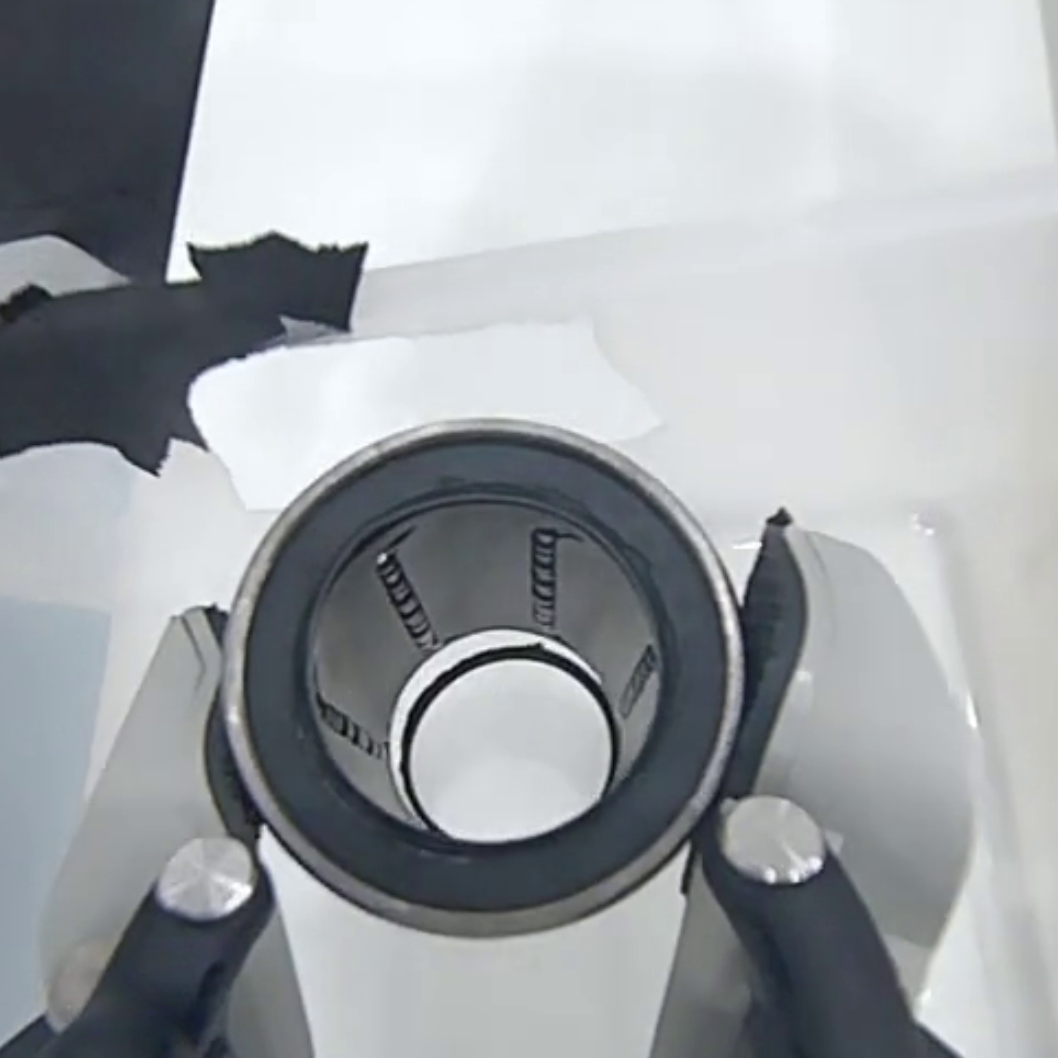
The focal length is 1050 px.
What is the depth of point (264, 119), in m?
0.28
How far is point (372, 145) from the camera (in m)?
0.27
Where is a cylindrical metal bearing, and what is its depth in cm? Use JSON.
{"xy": [475, 475], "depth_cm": 10.8}
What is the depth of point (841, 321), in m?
0.16
